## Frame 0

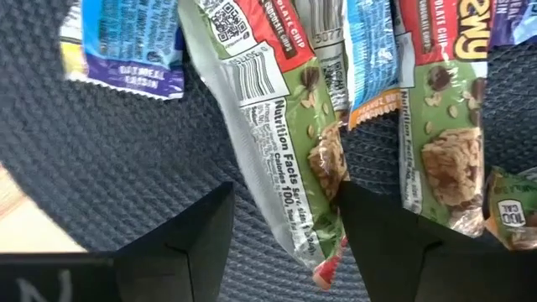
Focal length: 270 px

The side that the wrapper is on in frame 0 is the left.
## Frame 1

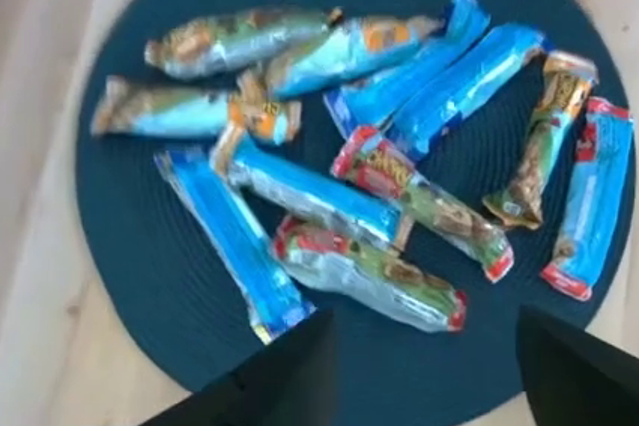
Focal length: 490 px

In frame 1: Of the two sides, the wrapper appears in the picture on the right.
